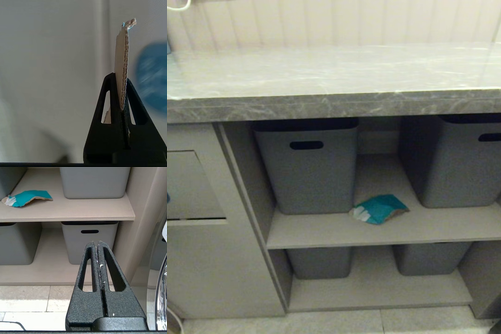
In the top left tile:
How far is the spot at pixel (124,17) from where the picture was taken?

7.4 inches

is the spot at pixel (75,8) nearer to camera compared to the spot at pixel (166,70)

no

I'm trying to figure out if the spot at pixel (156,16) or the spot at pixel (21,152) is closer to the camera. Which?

the spot at pixel (156,16)

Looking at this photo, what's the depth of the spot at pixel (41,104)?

17.9 inches

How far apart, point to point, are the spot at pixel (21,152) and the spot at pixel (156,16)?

34.2 inches

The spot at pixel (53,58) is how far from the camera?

12.7 inches

